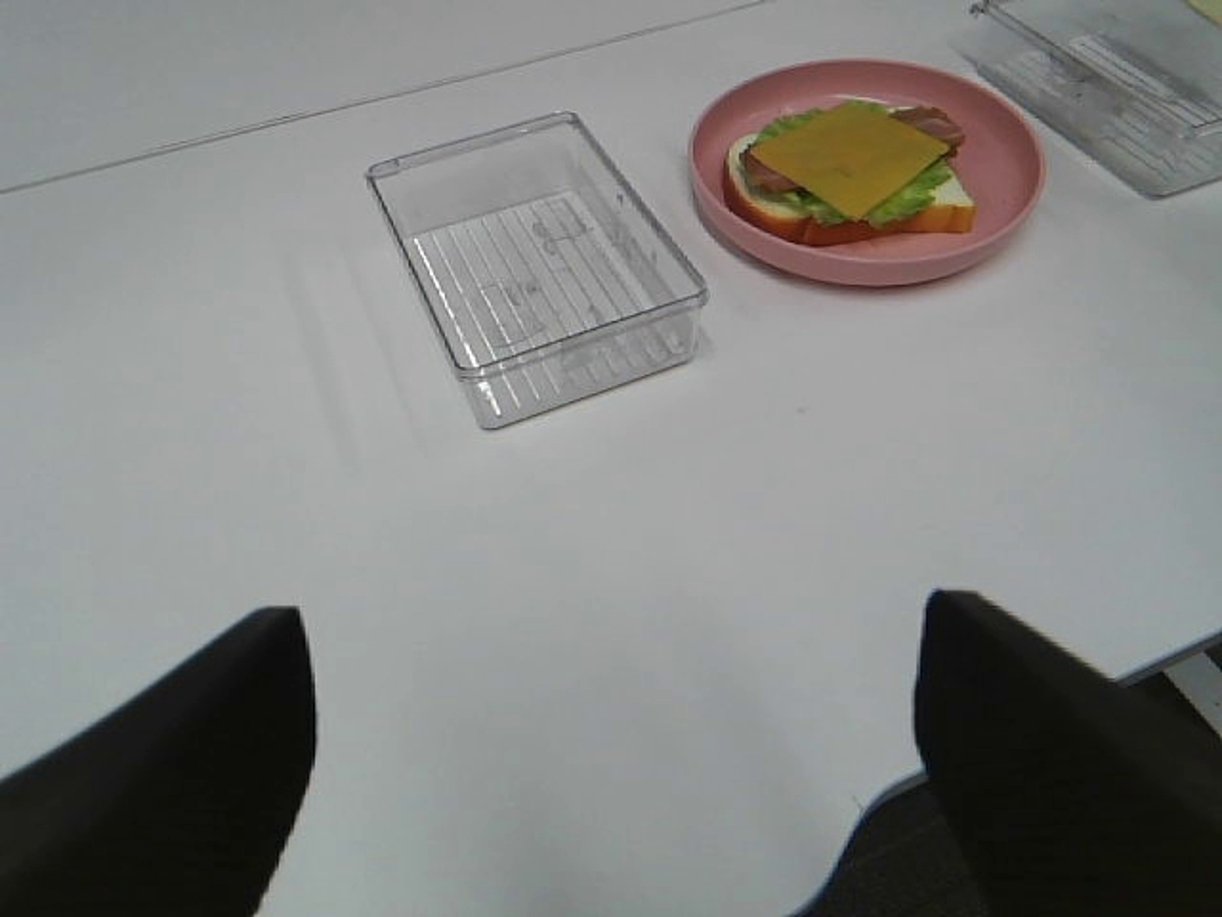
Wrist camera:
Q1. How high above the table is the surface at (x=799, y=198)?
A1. 2.6cm

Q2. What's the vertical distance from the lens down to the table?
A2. 35.7cm

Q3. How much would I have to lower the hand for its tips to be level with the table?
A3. 24.6cm

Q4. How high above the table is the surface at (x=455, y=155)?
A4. 4.2cm

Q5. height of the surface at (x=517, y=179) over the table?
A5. 1.6cm

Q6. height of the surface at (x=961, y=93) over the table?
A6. 3.0cm

